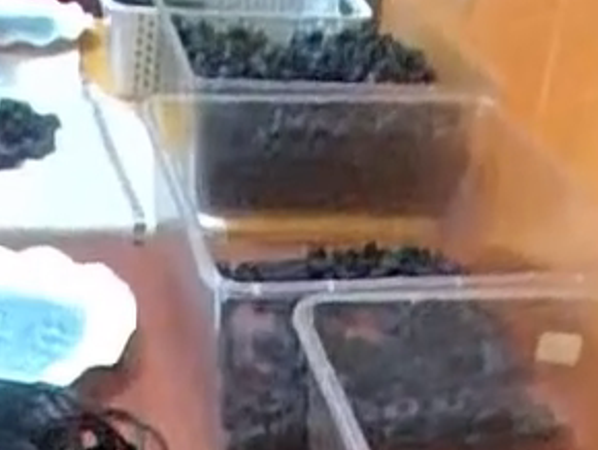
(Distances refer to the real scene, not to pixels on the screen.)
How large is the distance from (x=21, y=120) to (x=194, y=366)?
55.8 cm

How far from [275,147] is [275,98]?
111mm

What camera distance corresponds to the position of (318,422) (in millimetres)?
783

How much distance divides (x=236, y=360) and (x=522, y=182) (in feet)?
1.186

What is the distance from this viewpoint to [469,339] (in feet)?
3.177

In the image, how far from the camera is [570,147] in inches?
54.29

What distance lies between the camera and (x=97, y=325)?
0.892 m

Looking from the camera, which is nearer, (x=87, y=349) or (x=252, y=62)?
(x=87, y=349)

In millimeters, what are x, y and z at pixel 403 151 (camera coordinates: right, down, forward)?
(104, -74, 1237)

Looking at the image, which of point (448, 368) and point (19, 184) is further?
point (19, 184)

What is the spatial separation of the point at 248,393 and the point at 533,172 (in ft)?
1.284

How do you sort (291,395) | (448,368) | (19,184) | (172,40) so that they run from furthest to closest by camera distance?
(172,40), (19,184), (448,368), (291,395)

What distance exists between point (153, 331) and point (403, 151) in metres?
0.406

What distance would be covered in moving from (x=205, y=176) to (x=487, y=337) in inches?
17.64

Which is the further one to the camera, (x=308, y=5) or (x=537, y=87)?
(x=308, y=5)

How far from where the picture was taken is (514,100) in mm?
1304

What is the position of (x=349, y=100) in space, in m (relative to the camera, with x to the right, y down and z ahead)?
(0.047, -0.116, 1.136)

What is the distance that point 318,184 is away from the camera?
1.296 meters

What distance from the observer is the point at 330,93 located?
3.654 ft

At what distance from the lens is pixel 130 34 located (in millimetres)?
1488

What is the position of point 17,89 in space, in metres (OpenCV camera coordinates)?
(-0.327, -0.156, 1.396)

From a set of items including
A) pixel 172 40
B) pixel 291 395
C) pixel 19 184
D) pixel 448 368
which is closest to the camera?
pixel 291 395

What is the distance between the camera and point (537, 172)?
3.642 feet
